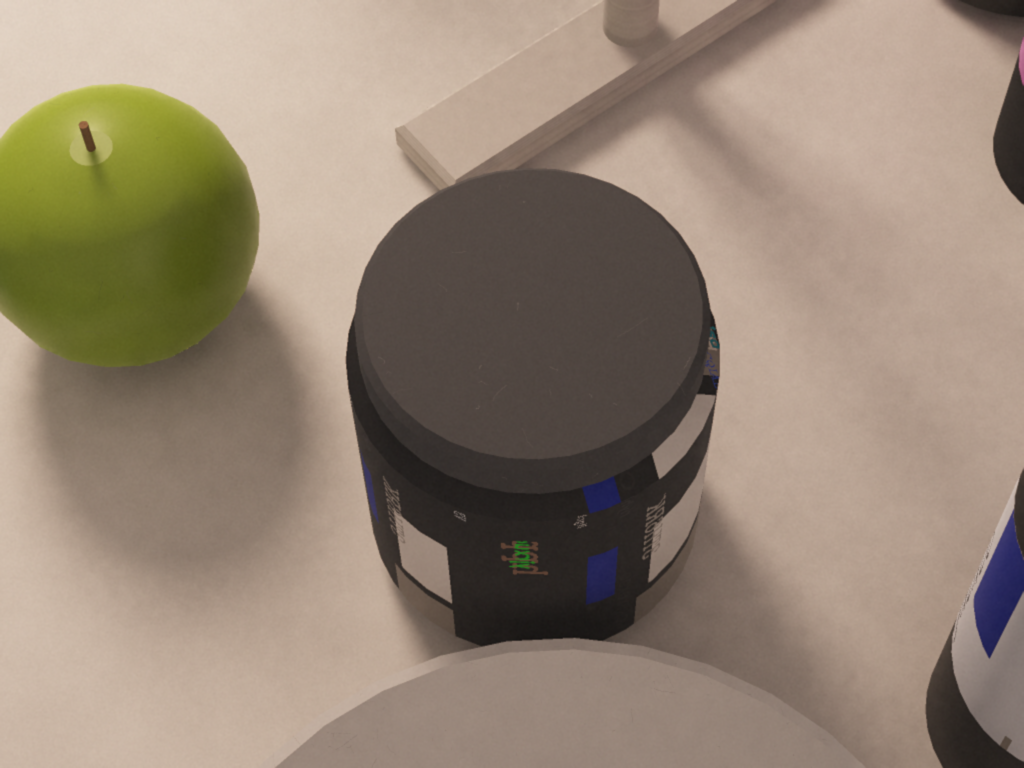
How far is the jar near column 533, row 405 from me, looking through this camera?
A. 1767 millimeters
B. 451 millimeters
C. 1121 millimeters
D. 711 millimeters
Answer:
B. 451 millimeters
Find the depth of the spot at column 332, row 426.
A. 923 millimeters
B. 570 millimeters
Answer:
B. 570 millimeters
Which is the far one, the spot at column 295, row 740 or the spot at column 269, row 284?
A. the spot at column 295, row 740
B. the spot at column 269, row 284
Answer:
B. the spot at column 269, row 284
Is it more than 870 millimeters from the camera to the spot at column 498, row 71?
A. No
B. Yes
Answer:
A. No
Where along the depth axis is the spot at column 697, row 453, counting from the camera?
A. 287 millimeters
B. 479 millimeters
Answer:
B. 479 millimeters
